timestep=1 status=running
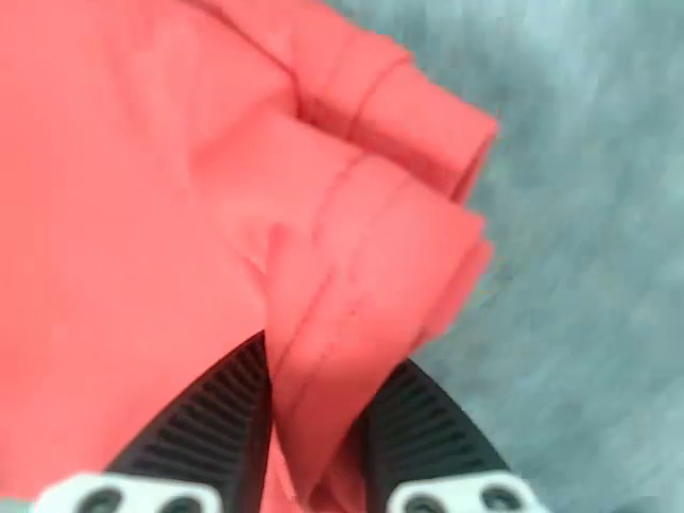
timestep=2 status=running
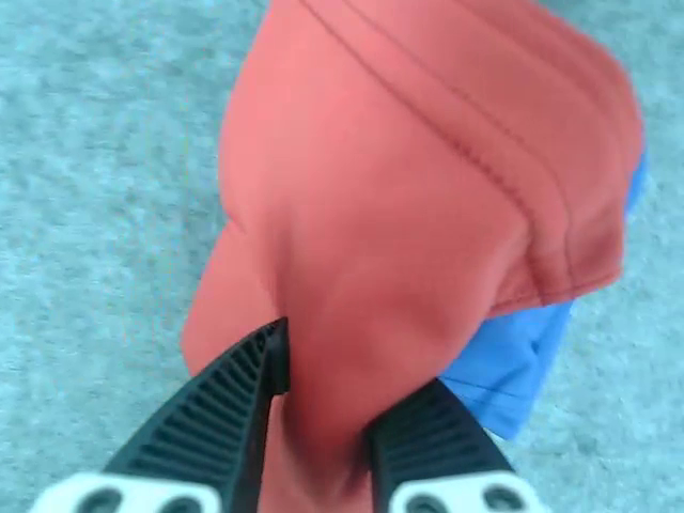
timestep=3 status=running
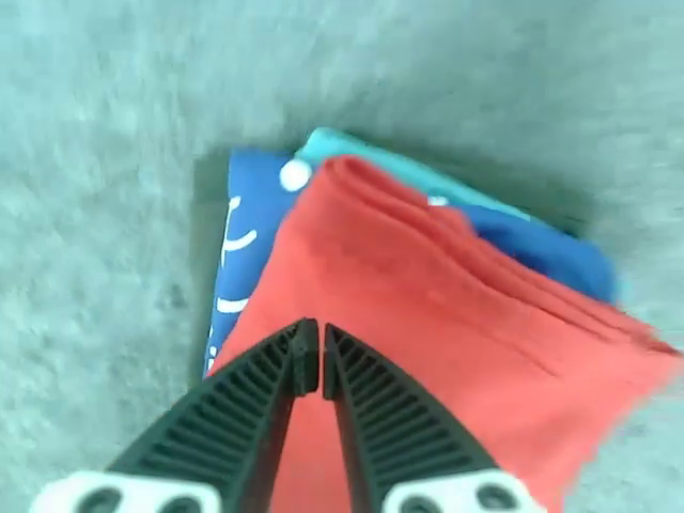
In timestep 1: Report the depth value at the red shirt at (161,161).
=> 13.5 centimeters
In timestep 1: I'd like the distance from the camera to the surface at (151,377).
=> 15.3 centimeters
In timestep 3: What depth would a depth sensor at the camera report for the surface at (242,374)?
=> 10.7 centimeters
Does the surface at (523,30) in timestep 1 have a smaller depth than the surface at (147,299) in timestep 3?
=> Yes
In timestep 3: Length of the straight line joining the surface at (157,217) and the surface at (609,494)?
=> 27.2 centimeters
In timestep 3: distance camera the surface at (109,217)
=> 20.0 centimeters
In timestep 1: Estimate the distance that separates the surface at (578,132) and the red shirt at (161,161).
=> 12.0 centimeters
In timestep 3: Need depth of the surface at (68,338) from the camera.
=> 20.9 centimeters
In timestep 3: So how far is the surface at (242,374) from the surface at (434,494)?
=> 5.1 centimeters
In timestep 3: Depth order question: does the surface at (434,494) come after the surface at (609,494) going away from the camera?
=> No
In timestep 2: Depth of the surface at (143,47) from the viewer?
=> 23.1 centimeters
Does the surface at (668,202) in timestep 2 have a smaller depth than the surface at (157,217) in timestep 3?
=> No
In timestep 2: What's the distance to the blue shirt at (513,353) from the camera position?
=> 22.1 centimeters
